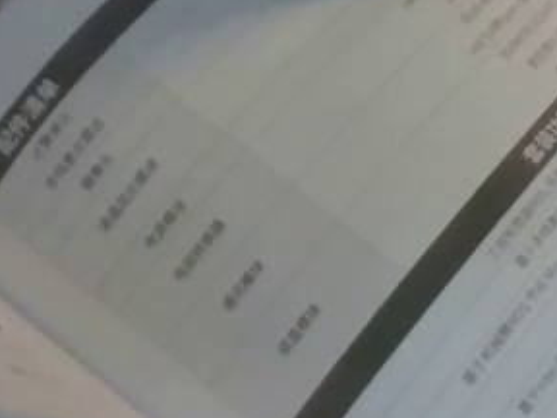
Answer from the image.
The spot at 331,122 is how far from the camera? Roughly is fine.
10 in
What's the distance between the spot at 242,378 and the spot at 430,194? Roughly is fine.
2 in
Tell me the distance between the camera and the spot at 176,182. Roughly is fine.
10 in
